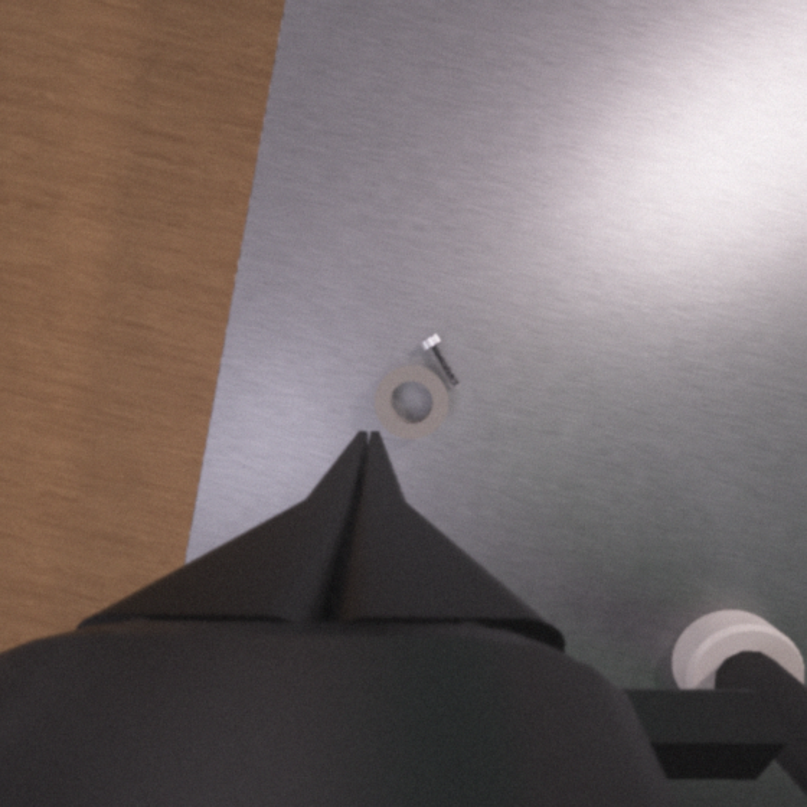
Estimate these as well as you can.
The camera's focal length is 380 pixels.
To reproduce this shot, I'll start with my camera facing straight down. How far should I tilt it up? Approximately 7 degrees
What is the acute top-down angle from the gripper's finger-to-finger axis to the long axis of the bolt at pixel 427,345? Approximately 58 degrees
